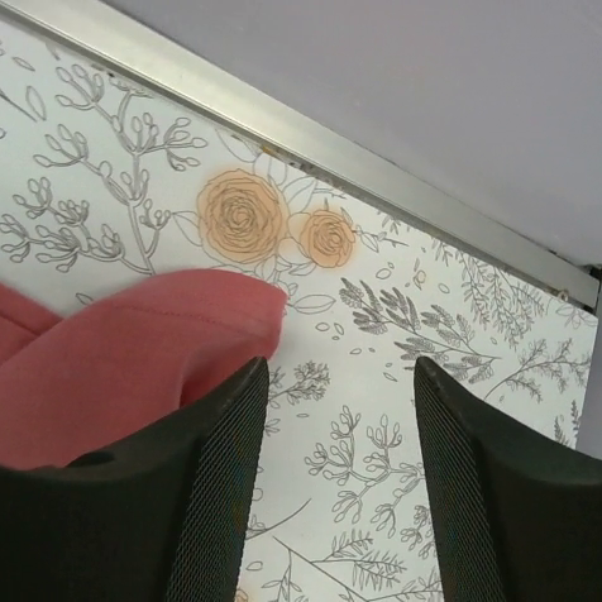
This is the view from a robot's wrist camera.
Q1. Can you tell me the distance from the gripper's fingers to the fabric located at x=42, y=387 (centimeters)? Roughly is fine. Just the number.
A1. 9

